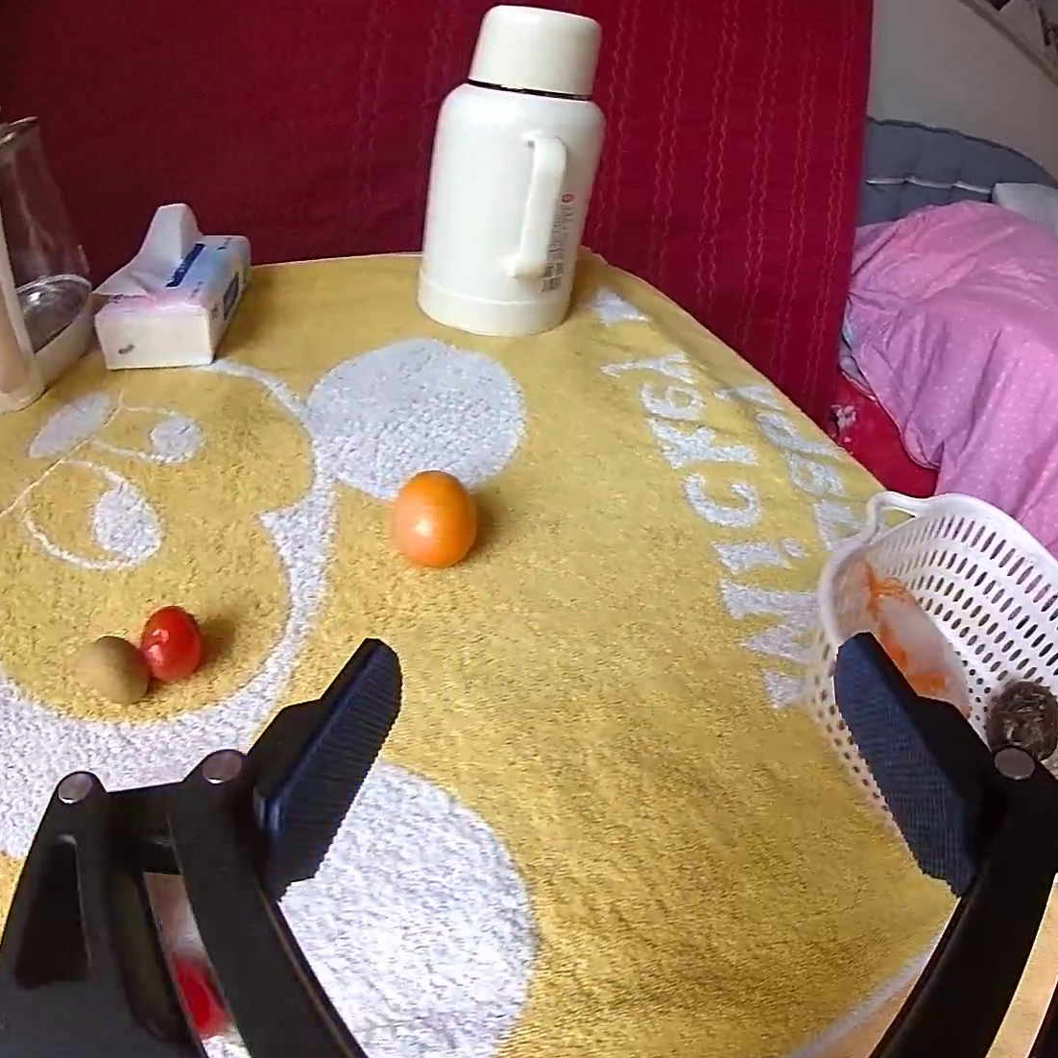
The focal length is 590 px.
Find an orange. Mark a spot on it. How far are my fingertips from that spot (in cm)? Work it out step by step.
Where the fingertips would meet: pixel (615, 632), depth: about 13.1 cm
Orange: pixel (433, 523), depth: about 24.4 cm
Forward = object depth - fingertip depth = 24.4 - 13.1 = 11.3 cm
Right of the fingertips: about -7.8 cm
Down from the fingertips: about -1.6 cm
Total distance = sqrt(forward^2 + right^2 + down^2) = sqrt(11.3^2 + (-7.8)^2 + (-1.6)^2) = 13.8 cm
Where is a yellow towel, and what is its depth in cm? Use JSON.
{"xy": [610, 866], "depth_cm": 17.4}
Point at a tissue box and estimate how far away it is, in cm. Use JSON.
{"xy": [172, 302], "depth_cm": 29.6}
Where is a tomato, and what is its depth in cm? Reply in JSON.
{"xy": [172, 636], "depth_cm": 17.3}
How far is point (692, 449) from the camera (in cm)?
36.8
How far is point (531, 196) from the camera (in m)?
0.342
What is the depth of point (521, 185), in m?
0.359
